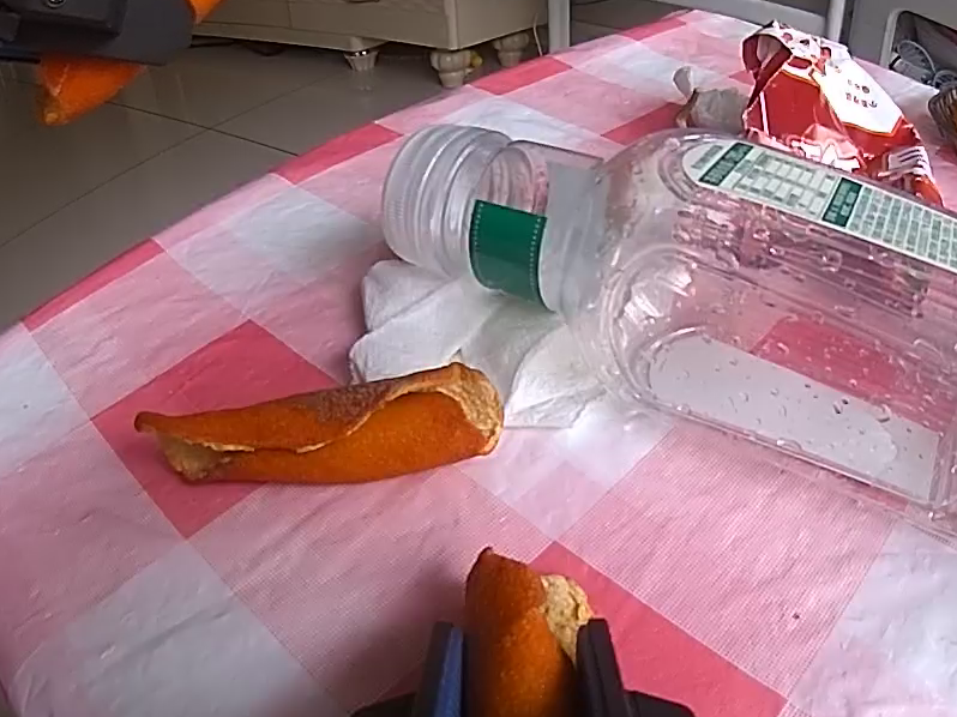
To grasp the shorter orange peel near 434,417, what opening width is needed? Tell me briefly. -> The shorter orange peel near 434,417: about 0.019 m.
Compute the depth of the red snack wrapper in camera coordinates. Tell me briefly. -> Maybe 0.229 m.
